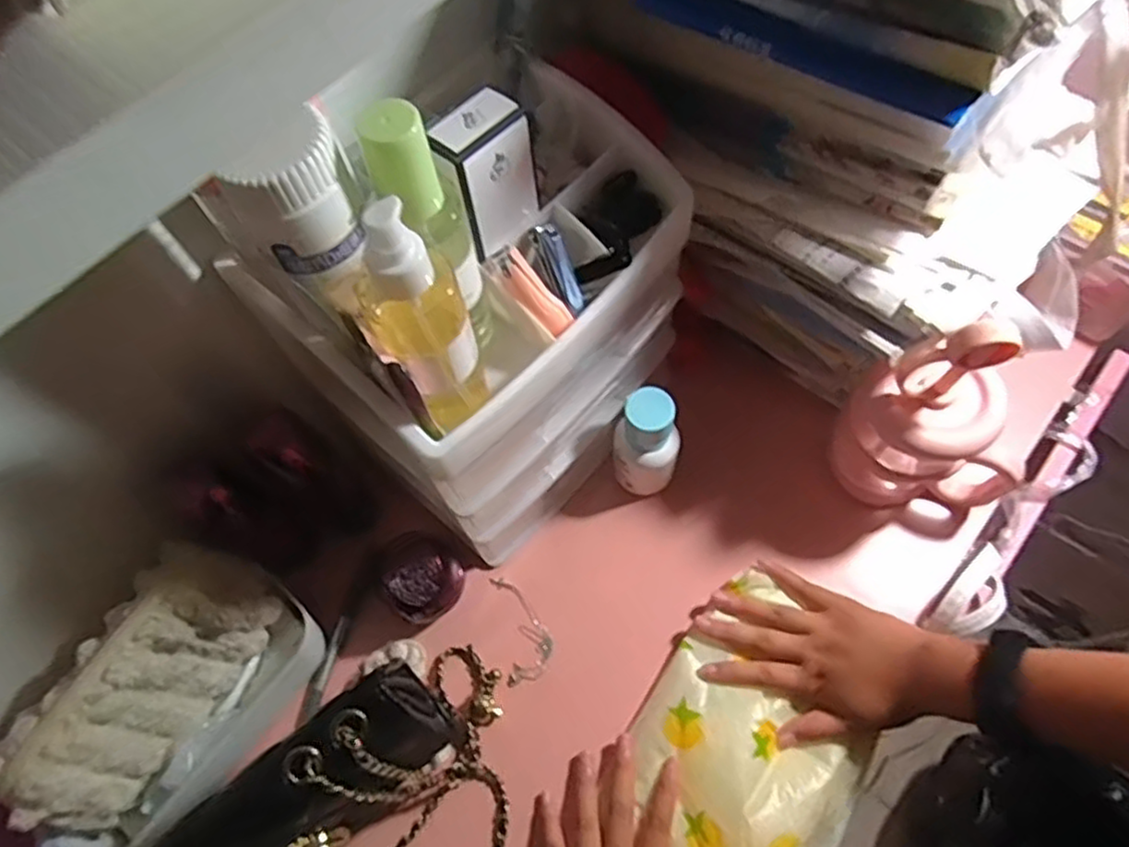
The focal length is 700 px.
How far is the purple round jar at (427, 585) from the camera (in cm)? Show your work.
Edge pixels: (421, 533), (421, 626)
Actual size: about 7.2 cm
Apparent size = 626 - 533 = 93 px
Distance from the camera = focal length * actual size / apparent size = 700 * 7.2 / 93 = 54.2 cm
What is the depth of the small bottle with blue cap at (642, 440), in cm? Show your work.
Edge pixels: (646, 385), (646, 496)
Actual size: about 8.6 cm
Apparent size = 496 - 385 = 111 px
Distance from the camera = focal length * actual size / apparent size = 700 * 8.6 / 111 = 54.2 cm
